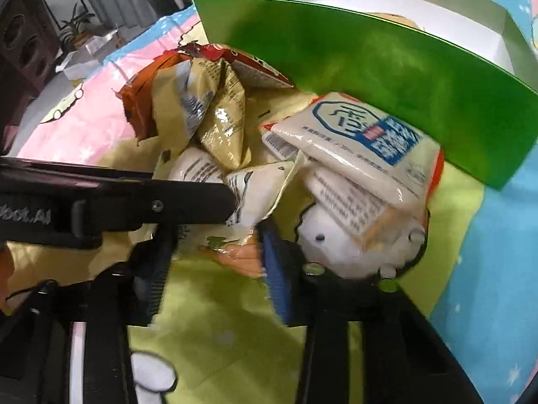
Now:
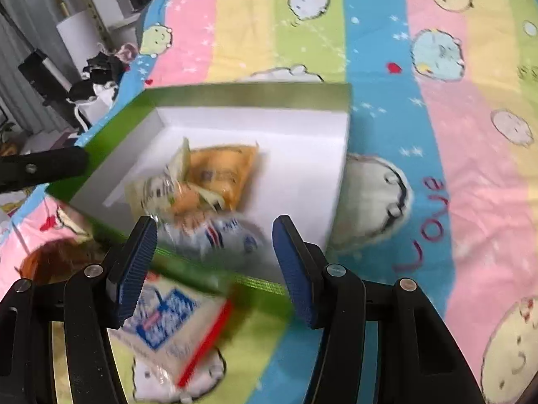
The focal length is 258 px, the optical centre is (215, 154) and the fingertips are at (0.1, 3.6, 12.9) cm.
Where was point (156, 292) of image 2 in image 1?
[369, 112]
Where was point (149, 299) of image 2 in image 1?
[362, 114]
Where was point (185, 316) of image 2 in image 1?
[411, 142]
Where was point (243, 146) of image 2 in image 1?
[404, 17]
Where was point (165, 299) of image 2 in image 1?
[383, 119]
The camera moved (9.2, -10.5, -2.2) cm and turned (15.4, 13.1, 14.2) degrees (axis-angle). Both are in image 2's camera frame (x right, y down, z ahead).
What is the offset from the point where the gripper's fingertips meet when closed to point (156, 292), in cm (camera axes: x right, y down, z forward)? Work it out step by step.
Same point in image 1: (369, 112)
Lens distortion: too large to triangulate
Depth by eye ~ 16.5 cm
Right of the camera ~ -4.3 cm
Down from the camera ~ 10.1 cm
Offset = (right, down, depth) - fingertips = (-4.3, 10.1, 16.5) - (0.1, 3.6, 12.9) = (-4.4, 6.5, 3.6) cm
Would closing now pinch that exact spot? no
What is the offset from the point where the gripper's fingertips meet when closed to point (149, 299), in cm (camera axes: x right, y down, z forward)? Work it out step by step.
Same point in image 1: (362, 114)
Lens distortion: too large to triangulate
Depth by eye ~ 16.2 cm
Right of the camera ~ -4.8 cm
Down from the camera ~ 10.5 cm
Offset = (right, down, depth) - fingertips = (-4.8, 10.5, 16.2) - (0.1, 3.6, 12.9) = (-4.9, 6.9, 3.3) cm
Would closing now pinch that exact spot? no
